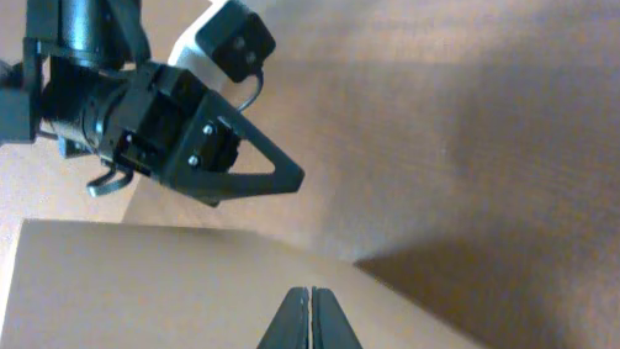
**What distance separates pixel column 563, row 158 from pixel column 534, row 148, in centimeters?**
Straight line: 1.9 cm.

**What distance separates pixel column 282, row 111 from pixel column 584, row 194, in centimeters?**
Straight line: 35.3 cm.

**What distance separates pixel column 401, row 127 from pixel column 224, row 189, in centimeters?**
Straight line: 17.2 cm.

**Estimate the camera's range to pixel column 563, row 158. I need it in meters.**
Depth: 0.235 m.

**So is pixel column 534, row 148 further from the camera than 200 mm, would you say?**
Yes.

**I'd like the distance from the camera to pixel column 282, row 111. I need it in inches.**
About 19.9 in from the camera.

